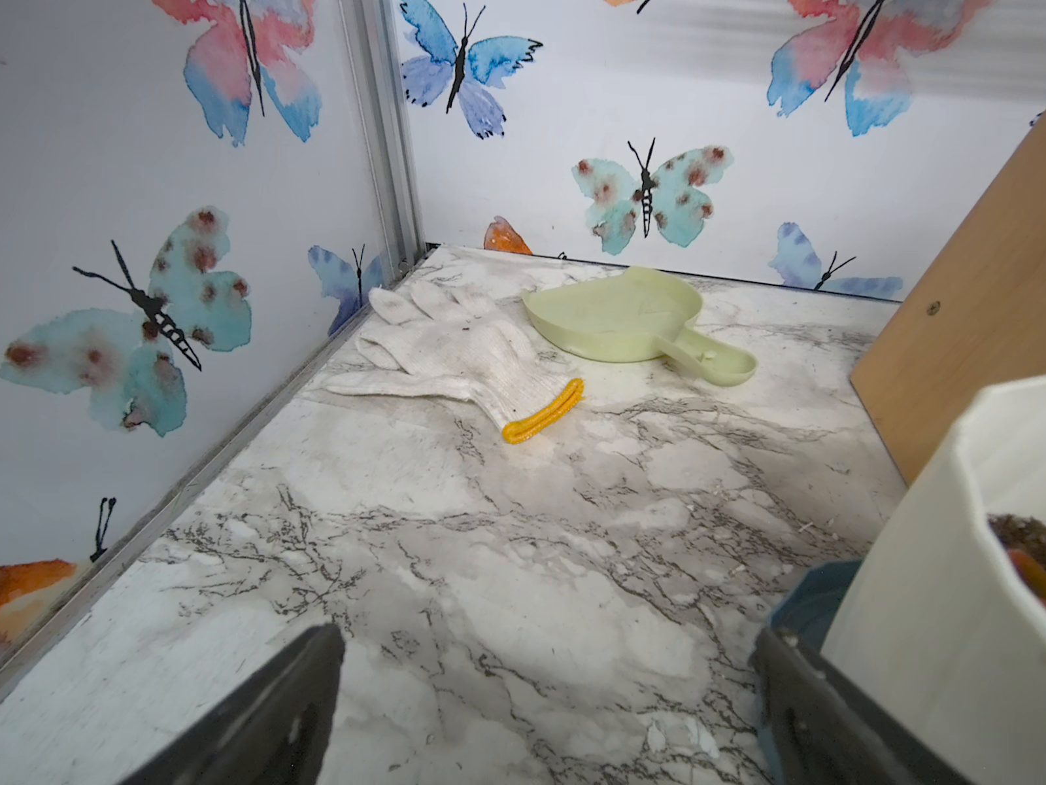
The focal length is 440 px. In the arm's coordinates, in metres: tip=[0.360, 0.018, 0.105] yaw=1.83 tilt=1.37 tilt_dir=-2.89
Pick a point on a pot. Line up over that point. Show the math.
Pot: pixel (974, 518)
Going straight down, the gripper lands at: (538, 784)
Error right in the image ≈ 0.086 m
Error up in the image ≈ 0.012 m
Image right, in the arm's axes = (cos(yaw), sin(yaw)) = (cos(1.83), sin(1.83)) = (-0.256, 0.967)
Image up, in the arm's axes = (-sin(yaw), cos(yaw)) = (-0.967, -0.256)
Move = error right · image right + error up · image up = 0.086 · (-0.256, 0.967) + 0.012 · (-0.967, -0.256) = (-0.034, 0.080) m
New position = tip + move = (0.360, 0.018) + (-0.034, 0.080) = (0.326, 0.098) m
Distance to move = √((-0.034)² + 0.080²) = 0.087 m
Lined up already (within 0.02 m)? 0.087 ≥ 0.02, so no
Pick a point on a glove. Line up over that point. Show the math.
Glove: pixel (457, 354)
Going straight down, the gripper lands at: (538, 784)
Error right in the image ≈ -0.060 m
Error up in the image ≈ 0.216 m
Image right, in the arm's axes = (cos(yaw), sin(yaw)) = (cos(1.83), sin(1.83)) = (-0.256, 0.967)
Image up, in the arm's axes = (-sin(yaw), cos(yaw)) = (-0.967, -0.256)
Move = error right · image right + error up · image up = -0.060 · (-0.256, 0.967) + 0.216 · (-0.967, -0.256) = (-0.194, -0.113) m
New position = tip + move = (0.360, 0.018) + (-0.194, -0.113) = (0.166, -0.095) m
Distance to move = √((-0.194)² + (-0.113)²) = 0.225 m
Lined up already (within 0.02 m)? 0.225 ≥ 0.02, so no
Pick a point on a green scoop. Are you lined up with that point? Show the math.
Green scoop: pixel (621, 315)
Going straight down, the gripper lands at: (538, 784)
Error right in the image ≈ 0.067 m
Error up in the image ≈ 0.296 m
Image right, in the arm's axes = (cos(yaw), sin(yaw)) = (cos(1.83), sin(1.83)) = (-0.256, 0.967)
Image up, in the arm's axes = (-sin(yaw), cos(yaw)) = (-0.967, -0.256)
Move = error right · image right + error up · image up = 0.067 · (-0.256, 0.967) + 0.296 · (-0.967, -0.256) = (-0.303, -0.011) m
New position = tip + move = (0.360, 0.018) + (-0.303, -0.011) = (0.057, 0.007) m
Distance to move = √((-0.303)² + (-0.011)²) = 0.303 m
Lined up (within 0.02 m)? 0.303 ≥ 0.02, so no
